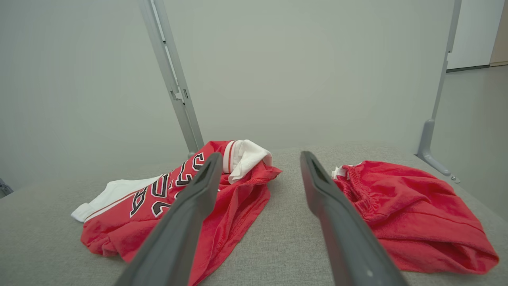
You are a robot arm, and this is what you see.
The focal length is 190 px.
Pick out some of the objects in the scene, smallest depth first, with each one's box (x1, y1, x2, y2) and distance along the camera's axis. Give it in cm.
- red cloth garment: [333, 161, 499, 274]; 20.6 cm
- red cloth garment: [73, 140, 281, 285]; 28.1 cm

